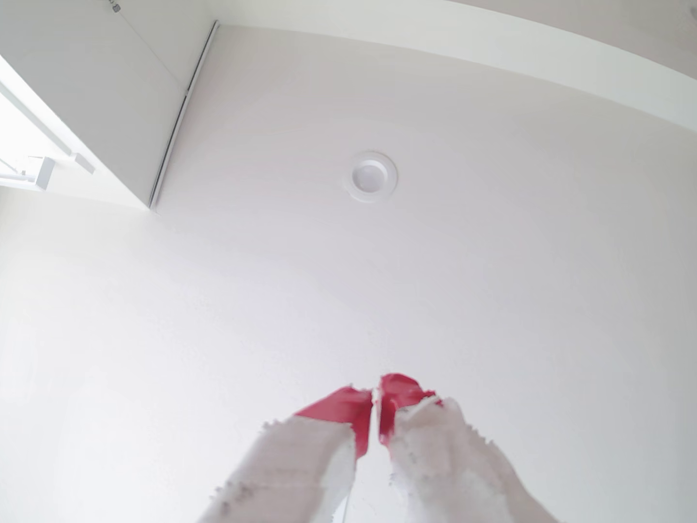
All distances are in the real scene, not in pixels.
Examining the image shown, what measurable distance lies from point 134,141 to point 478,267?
2.984 ft

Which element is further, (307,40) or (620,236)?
(307,40)

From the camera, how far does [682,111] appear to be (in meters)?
1.482

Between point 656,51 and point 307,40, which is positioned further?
point 307,40

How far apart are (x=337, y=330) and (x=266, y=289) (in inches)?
8.22

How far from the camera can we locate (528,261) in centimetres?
144.2

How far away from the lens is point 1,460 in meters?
1.433

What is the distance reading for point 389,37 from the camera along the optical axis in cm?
164.7

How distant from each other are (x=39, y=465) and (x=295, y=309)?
890 mm

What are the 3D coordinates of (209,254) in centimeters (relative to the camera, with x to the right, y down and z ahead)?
(-36.1, -1.9, 153.2)

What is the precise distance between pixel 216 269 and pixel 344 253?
33.2 centimetres

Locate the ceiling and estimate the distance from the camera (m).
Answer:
[441, 301], 1.434 m

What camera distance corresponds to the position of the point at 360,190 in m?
1.538

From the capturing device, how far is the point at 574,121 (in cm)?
154.2

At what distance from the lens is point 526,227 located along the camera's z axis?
146.6 cm

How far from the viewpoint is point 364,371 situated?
4.621 ft

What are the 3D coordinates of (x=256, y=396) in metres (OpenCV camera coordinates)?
(-0.223, 0.329, 1.418)
